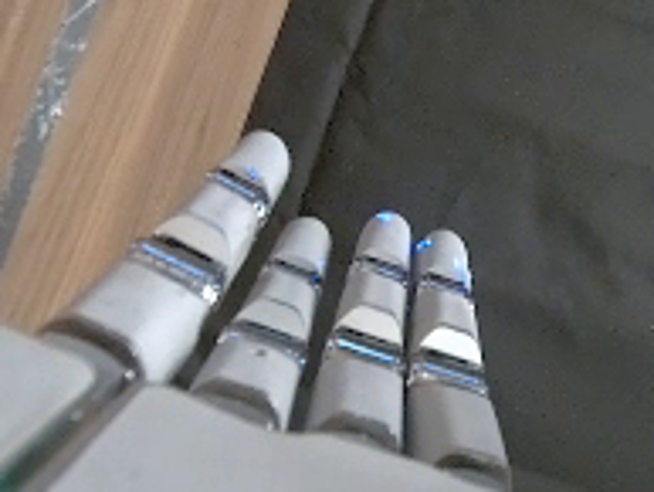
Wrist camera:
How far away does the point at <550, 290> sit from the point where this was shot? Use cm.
48.5
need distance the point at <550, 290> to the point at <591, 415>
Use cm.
8.3
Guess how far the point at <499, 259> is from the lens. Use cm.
48.8
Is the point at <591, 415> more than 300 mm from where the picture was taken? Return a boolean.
True
